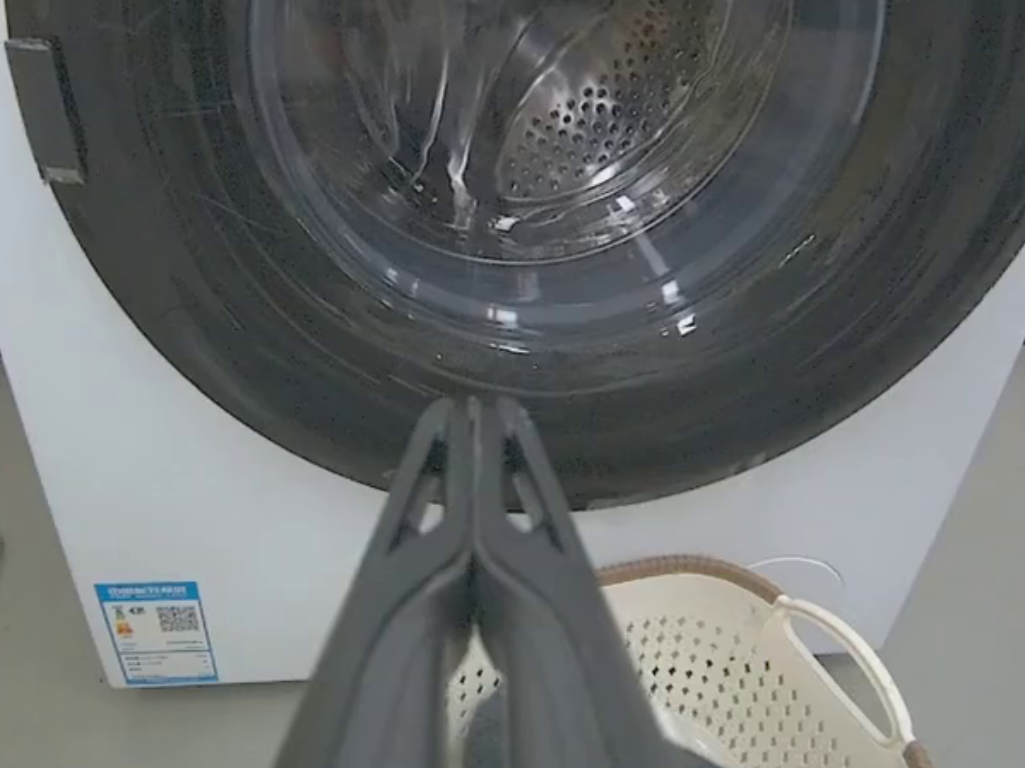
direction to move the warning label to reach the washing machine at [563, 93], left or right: right
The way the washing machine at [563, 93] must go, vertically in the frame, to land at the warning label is down.
